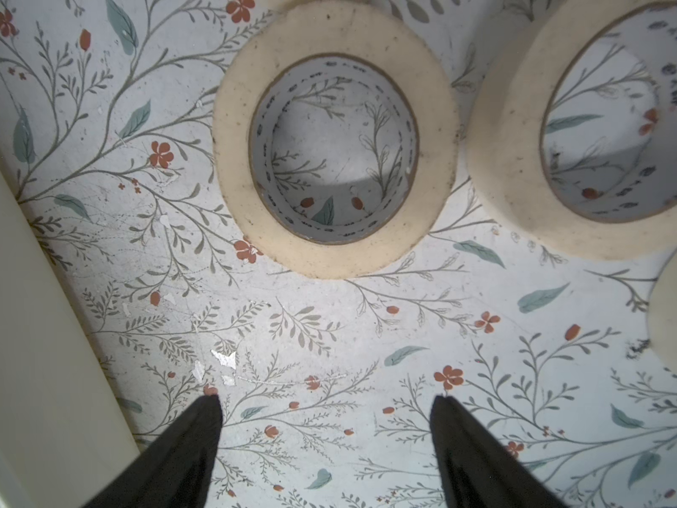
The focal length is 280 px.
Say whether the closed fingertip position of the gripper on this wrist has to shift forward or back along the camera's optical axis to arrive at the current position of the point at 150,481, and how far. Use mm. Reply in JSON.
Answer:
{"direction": "back", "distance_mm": 35}

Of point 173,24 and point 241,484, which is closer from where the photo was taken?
point 173,24

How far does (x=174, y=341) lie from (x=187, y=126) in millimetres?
143

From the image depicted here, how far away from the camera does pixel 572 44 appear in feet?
0.39

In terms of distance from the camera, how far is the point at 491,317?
0.19 metres

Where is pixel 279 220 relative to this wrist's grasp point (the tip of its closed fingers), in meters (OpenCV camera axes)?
(-0.028, -0.065, 0.050)

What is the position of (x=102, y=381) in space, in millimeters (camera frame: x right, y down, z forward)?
(-178, 89, 209)

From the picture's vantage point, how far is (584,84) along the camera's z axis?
0.15m

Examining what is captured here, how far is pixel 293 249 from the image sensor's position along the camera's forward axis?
149mm

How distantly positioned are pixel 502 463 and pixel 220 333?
188mm

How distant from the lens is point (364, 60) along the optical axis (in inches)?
4.89

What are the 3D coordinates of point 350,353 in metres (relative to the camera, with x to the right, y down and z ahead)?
(0.008, 0.066, 0.207)

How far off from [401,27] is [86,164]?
0.20 meters

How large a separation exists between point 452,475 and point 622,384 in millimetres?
200

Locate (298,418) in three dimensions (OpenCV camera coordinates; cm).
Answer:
(-3.3, 12.0, 22.5)

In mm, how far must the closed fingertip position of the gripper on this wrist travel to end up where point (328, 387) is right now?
128

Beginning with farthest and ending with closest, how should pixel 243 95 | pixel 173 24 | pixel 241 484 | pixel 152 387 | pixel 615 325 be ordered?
pixel 241 484, pixel 152 387, pixel 615 325, pixel 173 24, pixel 243 95

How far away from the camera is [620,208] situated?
0.15 metres

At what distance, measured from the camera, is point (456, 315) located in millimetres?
194

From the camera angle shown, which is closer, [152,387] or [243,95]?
[243,95]

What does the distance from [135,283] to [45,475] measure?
106mm

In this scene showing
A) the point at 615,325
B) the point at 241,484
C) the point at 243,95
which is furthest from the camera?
the point at 241,484

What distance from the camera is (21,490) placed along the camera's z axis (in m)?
0.14

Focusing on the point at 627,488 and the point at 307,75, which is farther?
the point at 627,488

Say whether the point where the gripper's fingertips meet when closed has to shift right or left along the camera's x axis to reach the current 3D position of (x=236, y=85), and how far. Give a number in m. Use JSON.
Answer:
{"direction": "left", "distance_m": 0.044}

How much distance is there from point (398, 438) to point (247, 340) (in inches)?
5.40

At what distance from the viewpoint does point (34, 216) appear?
18.7 cm
